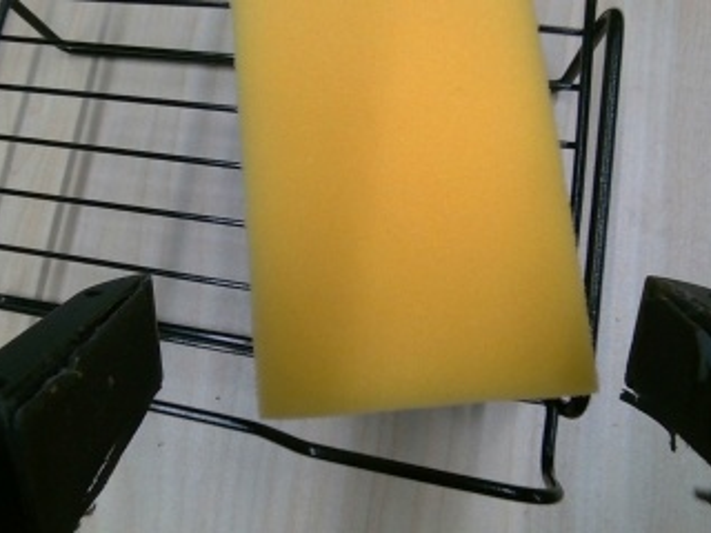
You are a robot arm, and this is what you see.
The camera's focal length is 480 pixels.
Estimate the extra distance from the camera to the point at 707,87 compared with the point at 347,103. Answer in m. Format: JSON
Answer:
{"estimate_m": 0.063}
For this image, determine the depth of the sponge at 409,200. Answer in m. Format: JSON
Answer:
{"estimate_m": 0.100}
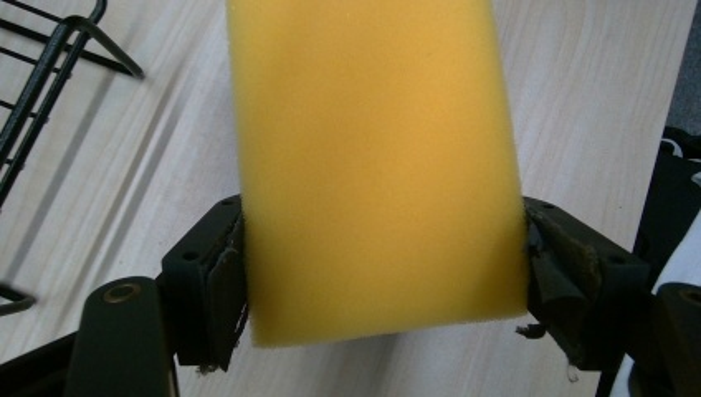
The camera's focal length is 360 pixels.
Estimate the extra distance from the camera to the point at 610,126 compared with the point at 478,25. Answer in m. Format: JSON
Answer:
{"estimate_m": 0.069}
For this image, determine the depth of the yellow sponge at 376,156. Answer in m. Format: JSON
Answer:
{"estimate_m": 0.085}
